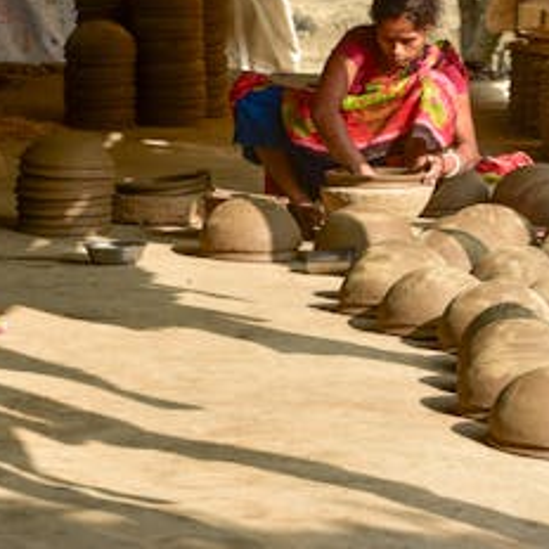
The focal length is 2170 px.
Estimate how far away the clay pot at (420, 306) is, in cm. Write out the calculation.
Edge pixels: (447, 265), (395, 335)
True size ≈ 29.8 cm
Apparent size = sqrt((447 - 395)^2 + (335 - 265)^2) = 87 px
Depth = focal length * true size / apparent size = 2170 * 29.8 / 87 = 743.3 cm
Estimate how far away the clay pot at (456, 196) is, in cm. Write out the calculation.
Edge pixels: (422, 214), (491, 190)
True size ≈ 31.1 cm
Apparent size = sqrt((491 - 422)^2 + (214 - 190)^2) = 73 px
Depth = focal length * true size / apparent size = 2170 * 31.1 / 73 = 924.5 cm
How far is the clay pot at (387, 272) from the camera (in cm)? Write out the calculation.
Edge pixels: (338, 306), (436, 250)
True size ≈ 40.7 cm
Apparent size = sqrt((436 - 338)^2 + (306 - 250)^2) = 113 px
Depth = focal length * true size / apparent size = 2170 * 40.7 / 113 = 781.6 cm
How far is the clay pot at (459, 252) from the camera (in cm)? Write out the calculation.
Edge pixels: (425, 230), (479, 262)
True size ≈ 23.5 cm
Apparent size = sqrt((479 - 425)^2 + (262 - 230)^2) = 63 px
Depth = focal length * true size / apparent size = 2170 * 23.5 / 63 = 809.4 cm
